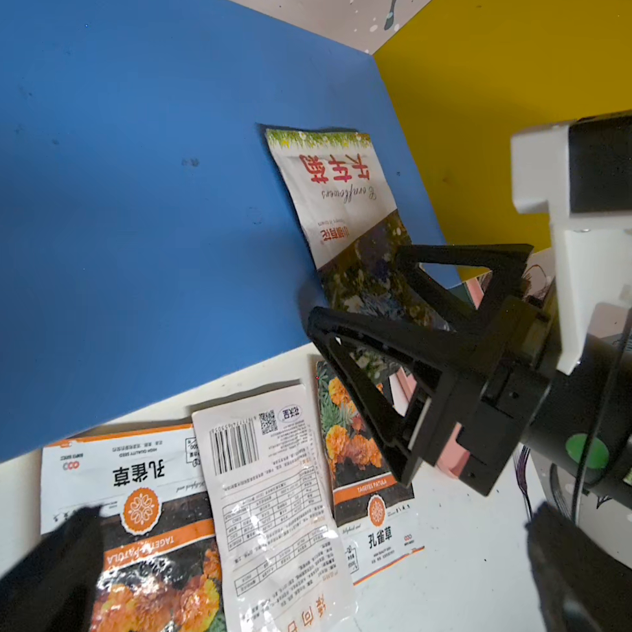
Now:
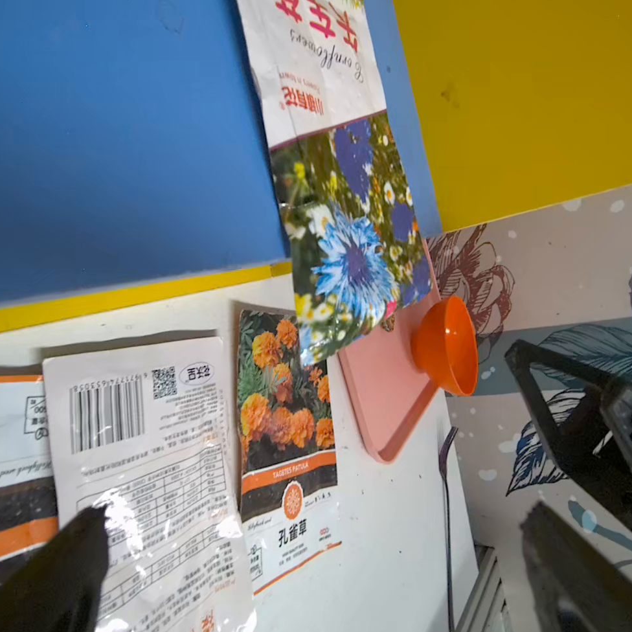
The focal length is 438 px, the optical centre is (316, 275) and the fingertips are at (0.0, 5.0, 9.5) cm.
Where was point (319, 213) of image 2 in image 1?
[352, 301]
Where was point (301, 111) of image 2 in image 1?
[334, 240]
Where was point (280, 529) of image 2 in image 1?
[369, 534]
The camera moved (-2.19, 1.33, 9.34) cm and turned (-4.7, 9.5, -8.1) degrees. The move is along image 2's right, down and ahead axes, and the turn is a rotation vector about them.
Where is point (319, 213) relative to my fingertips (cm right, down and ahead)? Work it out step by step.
In image 1: (352, 301)
Lens distortion: small, but non-square pixels can throw off triangulation
Estimated depth ≈ 15.0 cm
Right of the camera = (x - centre x) × depth / focal length = (319 - 316) × 15.0 / 438 = 0.1 cm
Down from the camera = (y - centre y) × depth / focal length = (213 - 275) × 15.0 / 438 = -2.1 cm
From the fingertips = (right, down, depth) - fingertips = (0.1, -2.1, 15.0) - (0.0, 5.0, 9.5) = (0.1, -7.1, 5.5) cm
Between the fingers? no
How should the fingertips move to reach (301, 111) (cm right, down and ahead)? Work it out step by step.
In image 1: (334, 240)
Lens distortion: small
Without the rotation = (334, 240) rotated by (4.7, -9.5, 8.1) degrees = (269, 201)
Shift in y = 201 - 111 = 90 px
Pixels from centre = 201 - 275 = -74 px
Depth = (focal length × move down - pixels from centre × move ahead) / shift = (438 × 1.33 - (-74) × 9.34) / 90 = (582.54 - (-691.16)) / 90 = 1273.7 / 90 = 14.2 cm
Right of the camera ≈ -0.5 cm
Down from the camera ≈ -5.0 cm
From the fingertips = (right, down, depth) - fingertips = (-0.5, -5.0, 14.2) - (0.0, 5.0, 9.5) = (-0.5, -10.0, 4.7) cm
Between the fingers? no
